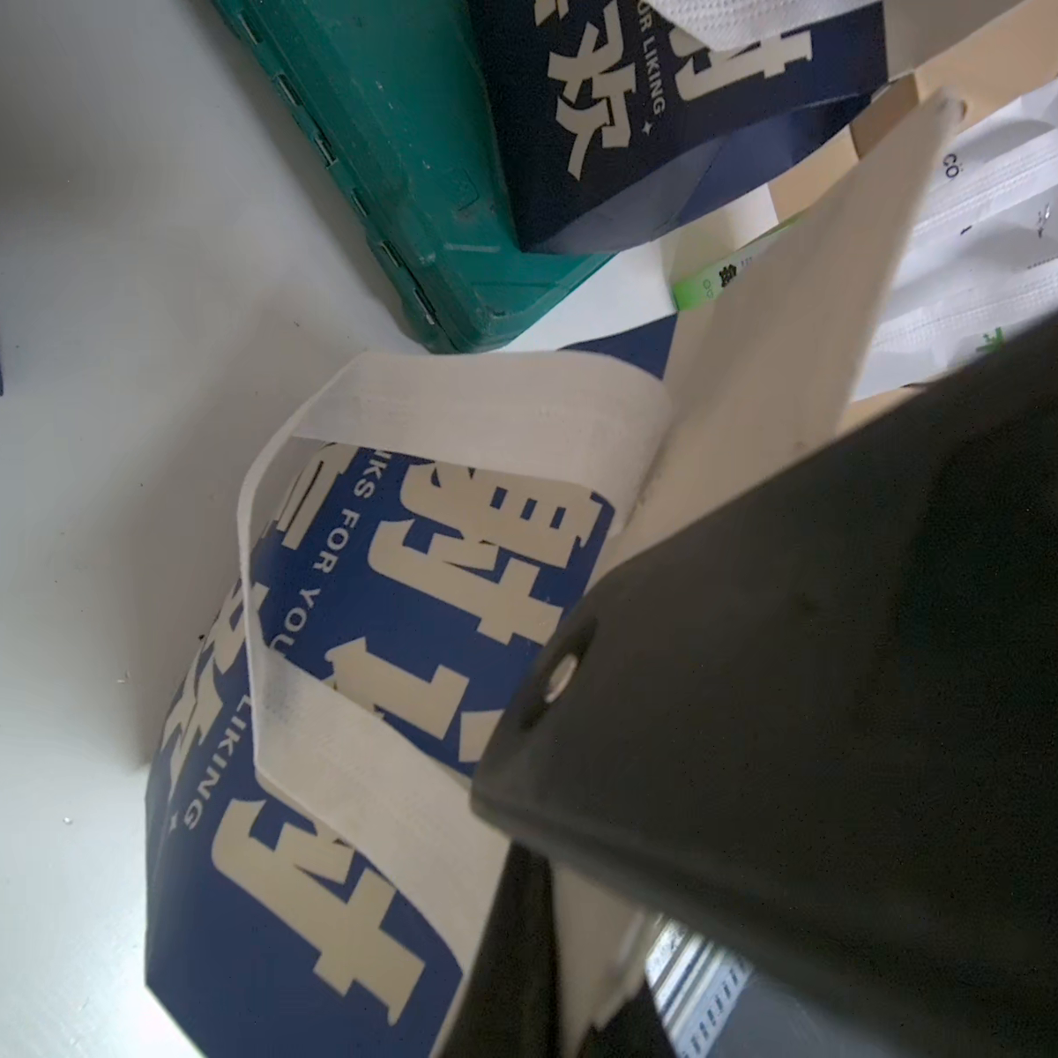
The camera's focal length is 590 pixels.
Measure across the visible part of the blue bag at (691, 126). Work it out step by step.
Real size ≈ 15.5 cm
Opposite edges: (495, 126), (845, 126)
Size in the image = 845 - 495 = 350 px
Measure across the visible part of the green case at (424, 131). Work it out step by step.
Real size ≈ 8.3 cm
Opposite edges: (338, 185), (485, 95)
Size in the image = sqrt((485 - 338)^2 + (185 - 95)^2) = 172 px
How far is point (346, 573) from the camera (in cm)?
19.4
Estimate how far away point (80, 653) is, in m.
0.234
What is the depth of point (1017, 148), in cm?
30.5
